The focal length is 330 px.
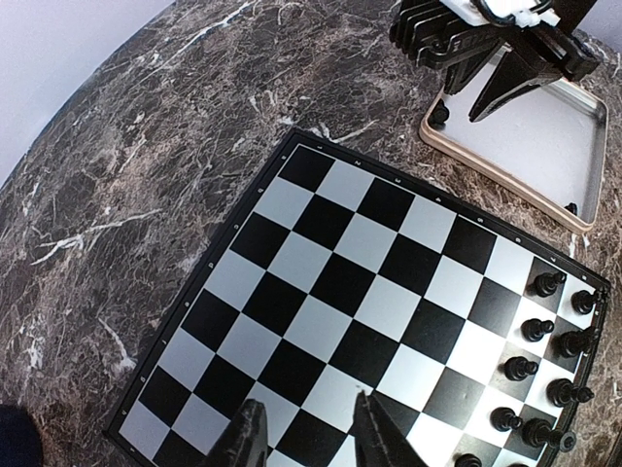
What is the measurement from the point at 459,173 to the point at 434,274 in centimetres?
9.3

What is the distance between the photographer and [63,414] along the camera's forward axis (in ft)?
0.68

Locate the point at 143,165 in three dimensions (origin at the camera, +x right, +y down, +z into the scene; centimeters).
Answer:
(-15.0, -6.5, 28.6)

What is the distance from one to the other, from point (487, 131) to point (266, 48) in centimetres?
24.2

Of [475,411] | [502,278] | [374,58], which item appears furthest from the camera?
[374,58]

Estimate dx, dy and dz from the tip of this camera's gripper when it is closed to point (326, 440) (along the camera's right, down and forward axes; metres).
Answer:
(0.011, 0.067, 0.079)

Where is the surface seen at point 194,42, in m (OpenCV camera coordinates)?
(-0.134, -0.238, 0.351)

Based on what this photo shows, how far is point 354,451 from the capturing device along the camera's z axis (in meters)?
0.17

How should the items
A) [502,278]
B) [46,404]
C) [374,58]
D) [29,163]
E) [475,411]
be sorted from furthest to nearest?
[29,163]
[374,58]
[46,404]
[502,278]
[475,411]

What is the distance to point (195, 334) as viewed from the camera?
0.20m

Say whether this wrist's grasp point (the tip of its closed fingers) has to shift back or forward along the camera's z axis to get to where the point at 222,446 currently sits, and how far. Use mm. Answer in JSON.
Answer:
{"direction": "back", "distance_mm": 28}

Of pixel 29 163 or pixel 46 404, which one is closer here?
pixel 46 404

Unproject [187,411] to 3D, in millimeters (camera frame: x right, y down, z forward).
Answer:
(-75, 114, 187)

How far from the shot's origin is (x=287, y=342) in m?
0.20

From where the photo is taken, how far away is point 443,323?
18.7 centimetres

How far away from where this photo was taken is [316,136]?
250 millimetres

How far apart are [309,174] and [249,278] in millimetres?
85

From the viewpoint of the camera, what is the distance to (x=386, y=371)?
0.18 meters

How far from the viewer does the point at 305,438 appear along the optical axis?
0.568 feet

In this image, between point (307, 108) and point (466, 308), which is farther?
point (307, 108)

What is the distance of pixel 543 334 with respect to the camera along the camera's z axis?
164 mm

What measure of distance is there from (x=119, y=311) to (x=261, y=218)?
0.14m

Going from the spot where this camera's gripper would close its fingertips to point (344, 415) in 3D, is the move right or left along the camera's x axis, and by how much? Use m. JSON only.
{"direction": "right", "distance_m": 0.022}

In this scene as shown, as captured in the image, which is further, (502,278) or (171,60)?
(171,60)

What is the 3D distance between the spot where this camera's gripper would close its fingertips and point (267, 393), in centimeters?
10.5

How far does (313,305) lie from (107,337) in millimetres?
171

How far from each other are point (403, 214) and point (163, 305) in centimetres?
18.6
